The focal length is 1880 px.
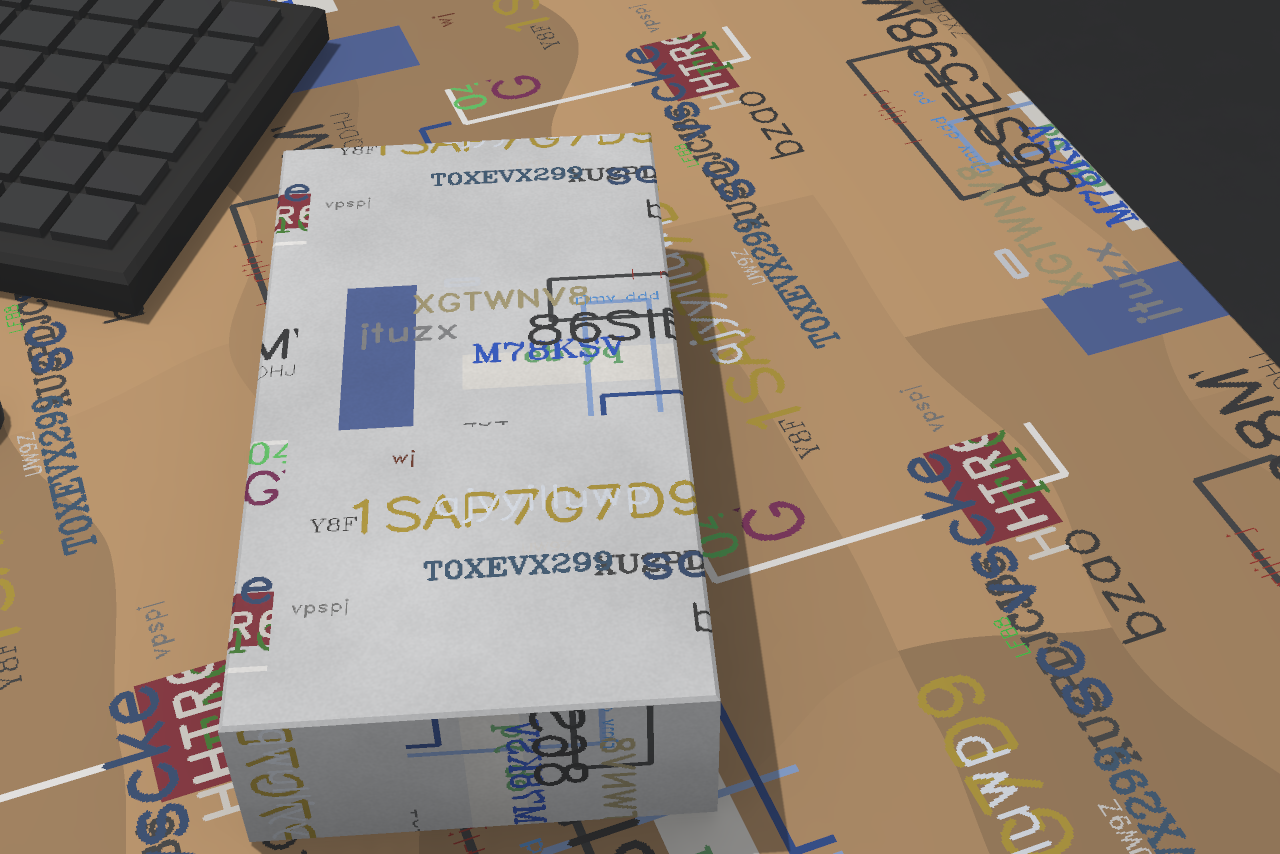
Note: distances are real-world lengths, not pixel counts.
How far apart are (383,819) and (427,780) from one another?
0.01 m

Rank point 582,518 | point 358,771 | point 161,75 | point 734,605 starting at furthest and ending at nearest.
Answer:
point 161,75, point 734,605, point 582,518, point 358,771

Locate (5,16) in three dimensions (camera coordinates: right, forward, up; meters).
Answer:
(-0.185, 0.547, 0.120)

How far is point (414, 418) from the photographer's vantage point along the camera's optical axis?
39.6cm

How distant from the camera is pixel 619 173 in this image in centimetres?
45.6

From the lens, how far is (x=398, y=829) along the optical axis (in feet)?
1.20

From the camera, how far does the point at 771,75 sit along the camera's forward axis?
1.806ft

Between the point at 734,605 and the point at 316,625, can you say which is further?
the point at 734,605

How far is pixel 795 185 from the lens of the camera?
0.51 metres

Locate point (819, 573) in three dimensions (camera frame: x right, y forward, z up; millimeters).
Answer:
(40, 413, -32)

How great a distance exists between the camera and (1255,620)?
0.40 meters

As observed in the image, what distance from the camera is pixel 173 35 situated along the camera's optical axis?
21.22 inches

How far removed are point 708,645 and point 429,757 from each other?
0.184 feet

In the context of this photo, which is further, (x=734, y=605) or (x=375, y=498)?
(x=734, y=605)

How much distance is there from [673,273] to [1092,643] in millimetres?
151

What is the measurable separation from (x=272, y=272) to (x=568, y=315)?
0.07 m

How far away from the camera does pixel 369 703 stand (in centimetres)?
34.3

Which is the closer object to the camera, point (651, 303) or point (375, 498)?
point (375, 498)

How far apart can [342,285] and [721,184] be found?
5.09 inches

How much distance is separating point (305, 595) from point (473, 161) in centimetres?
14.1

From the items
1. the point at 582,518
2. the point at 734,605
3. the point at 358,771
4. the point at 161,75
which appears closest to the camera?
the point at 358,771

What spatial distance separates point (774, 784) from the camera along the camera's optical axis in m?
0.37

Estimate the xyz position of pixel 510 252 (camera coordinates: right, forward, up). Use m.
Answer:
(-0.030, 0.435, 0.040)
